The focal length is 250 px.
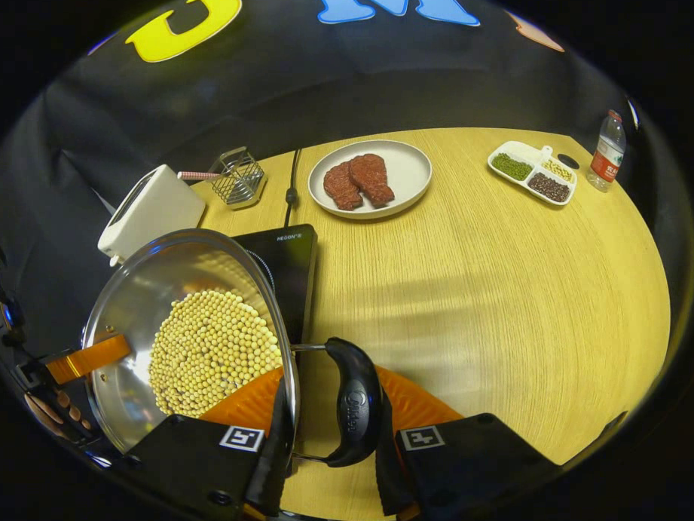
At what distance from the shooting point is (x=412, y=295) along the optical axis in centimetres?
27.4

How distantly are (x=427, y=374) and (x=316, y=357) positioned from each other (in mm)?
124

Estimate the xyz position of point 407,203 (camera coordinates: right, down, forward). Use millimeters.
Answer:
(84, -90, 321)

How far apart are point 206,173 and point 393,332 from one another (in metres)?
0.42

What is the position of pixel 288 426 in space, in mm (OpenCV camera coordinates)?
(-22, 77, 75)

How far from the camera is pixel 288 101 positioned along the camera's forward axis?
41.9 centimetres

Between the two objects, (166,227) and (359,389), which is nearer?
(359,389)

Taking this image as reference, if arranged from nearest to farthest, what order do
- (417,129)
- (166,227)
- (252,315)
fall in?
(252,315) < (166,227) < (417,129)

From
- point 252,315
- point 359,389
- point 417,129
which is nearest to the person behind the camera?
point 359,389

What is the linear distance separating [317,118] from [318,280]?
42.4 cm

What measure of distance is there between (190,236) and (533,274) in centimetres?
36.9

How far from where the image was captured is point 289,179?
18.10 inches

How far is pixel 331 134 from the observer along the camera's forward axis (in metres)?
0.50

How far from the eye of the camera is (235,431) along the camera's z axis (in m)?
0.06

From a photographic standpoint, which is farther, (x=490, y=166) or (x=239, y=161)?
(x=239, y=161)

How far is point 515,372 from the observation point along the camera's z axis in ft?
0.60

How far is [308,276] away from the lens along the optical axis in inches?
10.23

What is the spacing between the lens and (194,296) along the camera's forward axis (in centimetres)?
20.9

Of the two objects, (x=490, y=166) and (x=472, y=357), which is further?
(x=490, y=166)

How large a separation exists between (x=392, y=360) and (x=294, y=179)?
406 millimetres

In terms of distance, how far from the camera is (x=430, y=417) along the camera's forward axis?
0.246 feet

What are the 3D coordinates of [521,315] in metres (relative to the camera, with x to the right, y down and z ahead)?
(0.199, 0.068, 0.216)

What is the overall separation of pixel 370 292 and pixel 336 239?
10.6 centimetres
